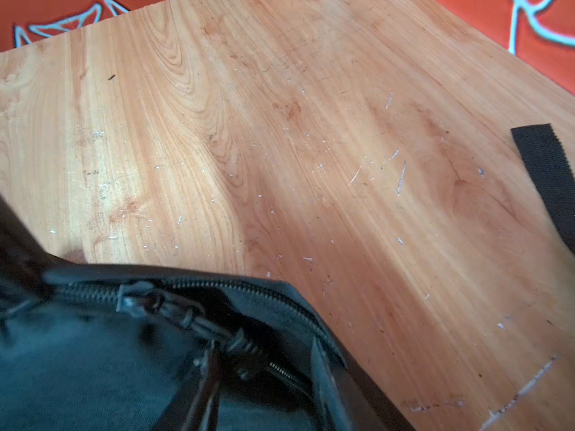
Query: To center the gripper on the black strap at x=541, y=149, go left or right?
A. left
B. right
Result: B. right
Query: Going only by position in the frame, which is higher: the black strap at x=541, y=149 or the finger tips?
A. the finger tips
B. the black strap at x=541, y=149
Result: B. the black strap at x=541, y=149
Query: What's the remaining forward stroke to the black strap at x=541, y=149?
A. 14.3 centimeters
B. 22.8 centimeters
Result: A. 14.3 centimeters
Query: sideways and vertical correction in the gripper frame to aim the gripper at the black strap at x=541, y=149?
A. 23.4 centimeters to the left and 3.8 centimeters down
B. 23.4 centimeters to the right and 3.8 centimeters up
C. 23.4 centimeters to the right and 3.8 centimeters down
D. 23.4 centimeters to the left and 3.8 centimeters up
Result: B. 23.4 centimeters to the right and 3.8 centimeters up
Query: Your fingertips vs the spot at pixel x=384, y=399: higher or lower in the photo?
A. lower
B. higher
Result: B. higher
